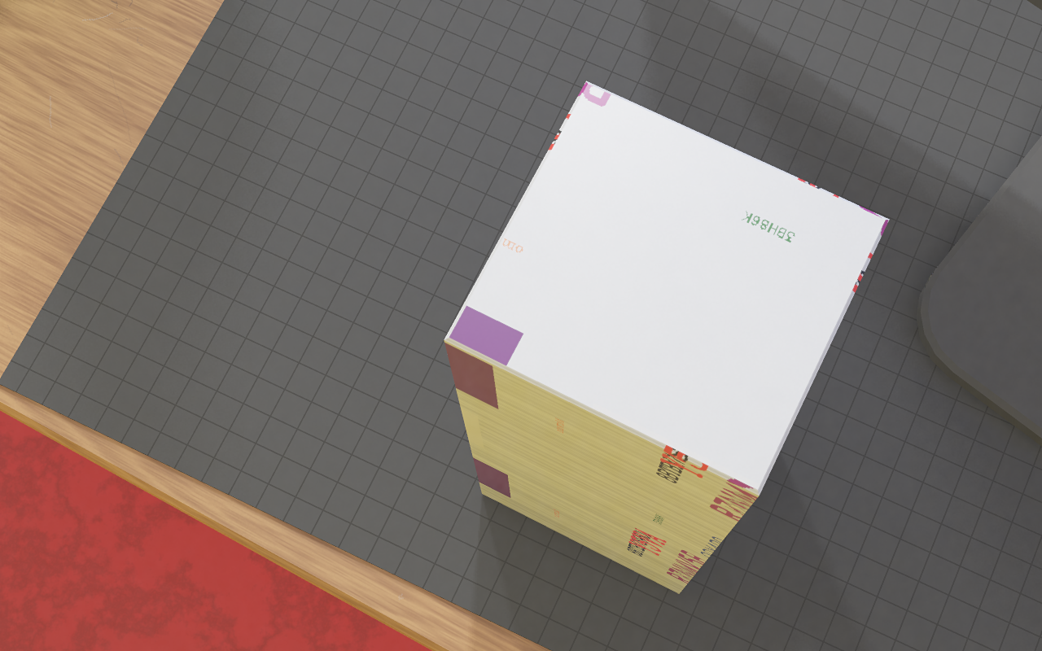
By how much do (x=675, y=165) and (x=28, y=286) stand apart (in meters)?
0.287

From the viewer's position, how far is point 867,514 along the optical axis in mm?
482

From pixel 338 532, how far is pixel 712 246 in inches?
8.60

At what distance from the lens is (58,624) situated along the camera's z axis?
1.303 metres

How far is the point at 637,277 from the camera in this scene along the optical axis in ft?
1.013

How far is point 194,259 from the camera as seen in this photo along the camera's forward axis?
20.15 inches

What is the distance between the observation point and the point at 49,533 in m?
1.327

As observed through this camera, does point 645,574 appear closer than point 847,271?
No

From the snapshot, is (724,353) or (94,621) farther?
(94,621)

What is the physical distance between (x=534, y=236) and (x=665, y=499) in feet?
0.250

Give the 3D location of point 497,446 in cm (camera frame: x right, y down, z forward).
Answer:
(-0.6, 3.3, 39.0)

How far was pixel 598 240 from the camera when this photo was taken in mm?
311

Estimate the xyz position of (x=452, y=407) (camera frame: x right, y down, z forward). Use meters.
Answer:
(-0.024, 0.028, 0.495)

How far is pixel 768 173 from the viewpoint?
0.315 m

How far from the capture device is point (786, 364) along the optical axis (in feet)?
0.993

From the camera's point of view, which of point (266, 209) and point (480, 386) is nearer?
point (480, 386)

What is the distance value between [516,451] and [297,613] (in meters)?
0.967

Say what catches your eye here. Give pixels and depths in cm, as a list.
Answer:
- box (650,334): 30.5 cm
